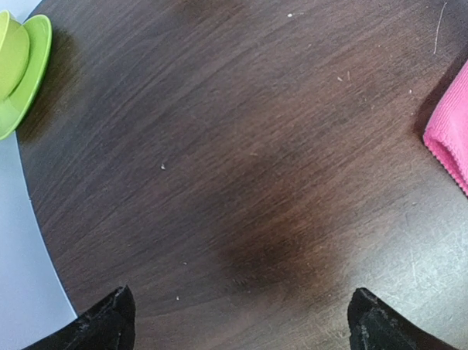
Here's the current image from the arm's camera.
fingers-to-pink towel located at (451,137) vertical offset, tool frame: 59 millimetres up
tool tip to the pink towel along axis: 45 millimetres
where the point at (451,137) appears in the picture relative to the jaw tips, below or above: Above
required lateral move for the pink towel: Right
